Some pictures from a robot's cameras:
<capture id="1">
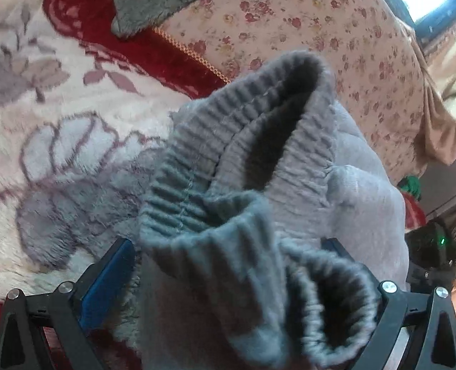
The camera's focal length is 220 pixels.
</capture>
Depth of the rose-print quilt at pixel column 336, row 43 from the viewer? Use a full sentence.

In this image, the depth of the rose-print quilt at pixel column 336, row 43 is roughly 15.3 inches.

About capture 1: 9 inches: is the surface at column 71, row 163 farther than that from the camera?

no

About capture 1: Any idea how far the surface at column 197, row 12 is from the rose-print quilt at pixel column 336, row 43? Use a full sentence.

Measured in 3D, the distance from the surface at column 197, row 12 to the rose-print quilt at pixel column 336, row 43 is 12.7 inches.

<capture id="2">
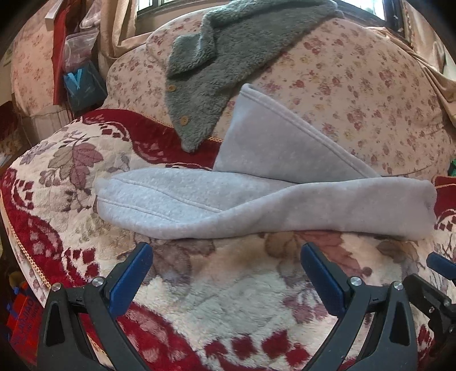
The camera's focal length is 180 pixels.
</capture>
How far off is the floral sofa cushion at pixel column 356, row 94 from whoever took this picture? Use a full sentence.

From the viewpoint of this photo, the floral sofa cushion at pixel column 356, row 94 is 13.0 inches away.

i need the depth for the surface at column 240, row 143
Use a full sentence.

The surface at column 240, row 143 appears at a camera distance of 11.1 inches.

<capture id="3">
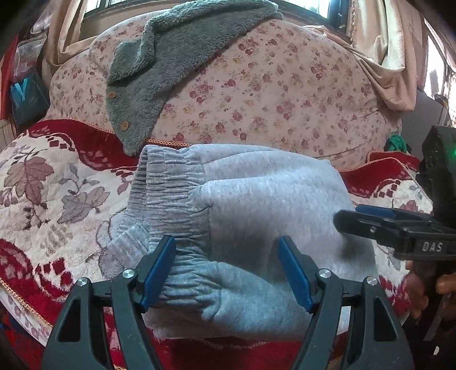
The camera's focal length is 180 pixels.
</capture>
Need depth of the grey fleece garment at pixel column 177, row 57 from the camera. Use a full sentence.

The camera's distance to the grey fleece garment at pixel column 177, row 57 comes out to 14.6 inches.

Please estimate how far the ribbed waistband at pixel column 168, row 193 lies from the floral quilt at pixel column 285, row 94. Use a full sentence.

The real-world distance between the ribbed waistband at pixel column 168, row 193 and the floral quilt at pixel column 285, row 94 is approximately 19.9 inches.

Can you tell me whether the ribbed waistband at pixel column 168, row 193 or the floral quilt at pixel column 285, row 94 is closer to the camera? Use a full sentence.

Comparing the ribbed waistband at pixel column 168, row 193 with the floral quilt at pixel column 285, row 94, the nearer to the camera is the ribbed waistband.

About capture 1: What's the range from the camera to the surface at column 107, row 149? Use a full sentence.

The depth of the surface at column 107, row 149 is 5.9 inches.

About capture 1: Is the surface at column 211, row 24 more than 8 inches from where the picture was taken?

yes

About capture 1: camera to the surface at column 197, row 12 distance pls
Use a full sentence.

Relative to the camera, the surface at column 197, row 12 sits at a depth of 11.8 inches.

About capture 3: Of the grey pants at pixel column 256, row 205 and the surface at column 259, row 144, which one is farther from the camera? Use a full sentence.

Comparing how far the surface at column 259, row 144 and the grey pants at pixel column 256, row 205 are from the camera, the farther is the surface at column 259, row 144.

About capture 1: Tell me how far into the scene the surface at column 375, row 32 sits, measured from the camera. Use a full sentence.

Seen from the camera, the surface at column 375, row 32 lies at a depth of 14.8 inches.

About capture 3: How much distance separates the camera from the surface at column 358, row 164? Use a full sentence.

From the lens, the surface at column 358, row 164 is about 20.8 inches away.

